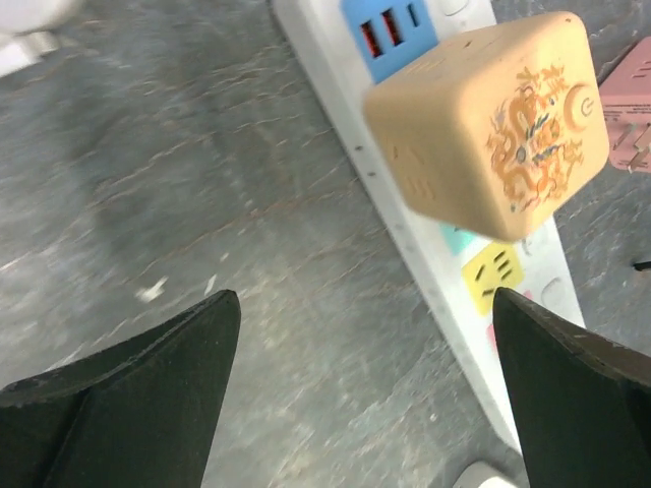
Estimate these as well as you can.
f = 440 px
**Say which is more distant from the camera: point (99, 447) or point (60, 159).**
Point (60, 159).

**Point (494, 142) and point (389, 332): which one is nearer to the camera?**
Point (494, 142).

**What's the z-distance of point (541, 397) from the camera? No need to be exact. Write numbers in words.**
Ten centimetres.

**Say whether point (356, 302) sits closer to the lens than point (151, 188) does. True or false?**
False.

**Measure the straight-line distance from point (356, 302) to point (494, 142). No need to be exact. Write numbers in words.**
Twelve centimetres.

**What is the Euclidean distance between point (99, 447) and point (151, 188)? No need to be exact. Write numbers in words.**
Eleven centimetres.

